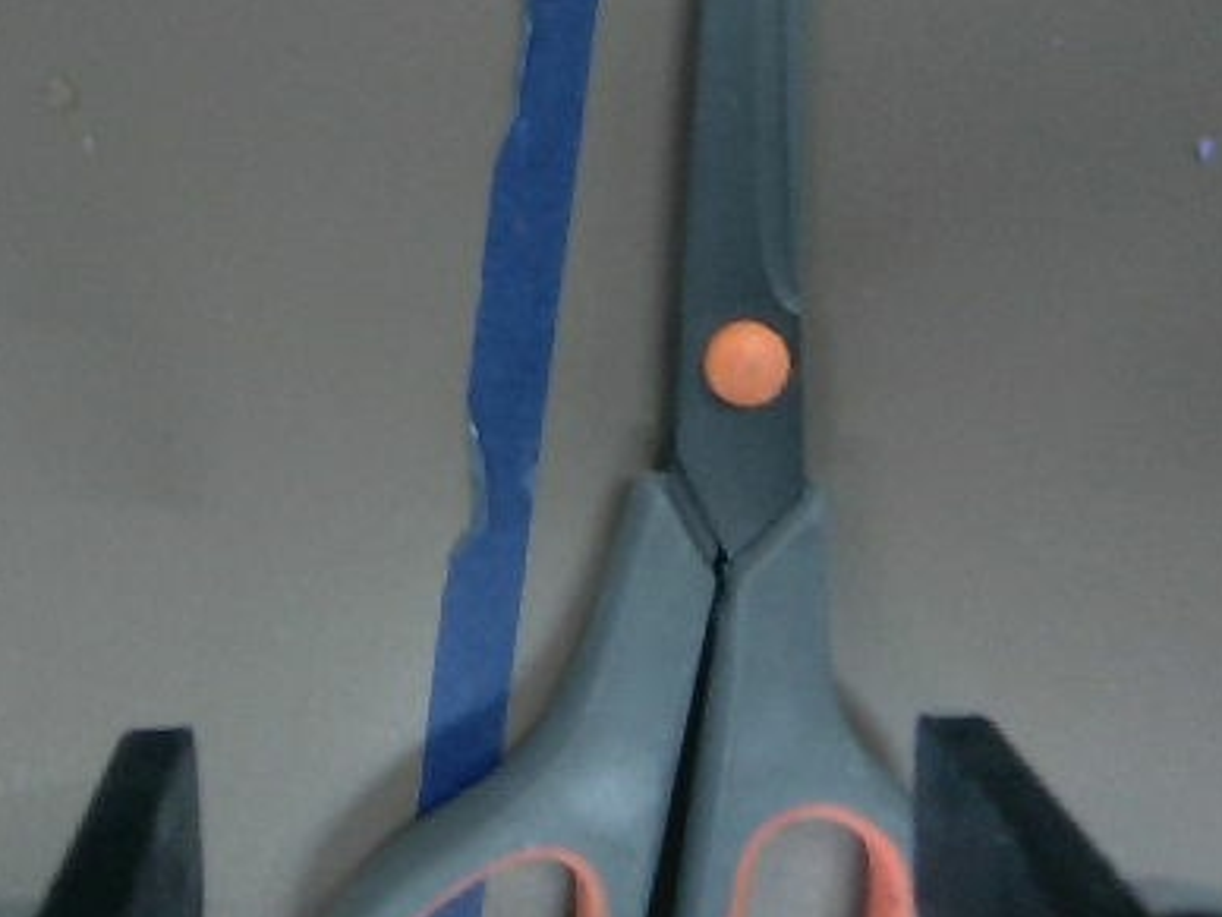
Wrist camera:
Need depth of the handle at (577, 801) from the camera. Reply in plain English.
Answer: Looks like 18.6 centimetres.
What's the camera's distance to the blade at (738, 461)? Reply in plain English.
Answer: That's 17.8 centimetres.
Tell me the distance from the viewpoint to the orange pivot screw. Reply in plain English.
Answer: The camera is 17.5 centimetres from the orange pivot screw.
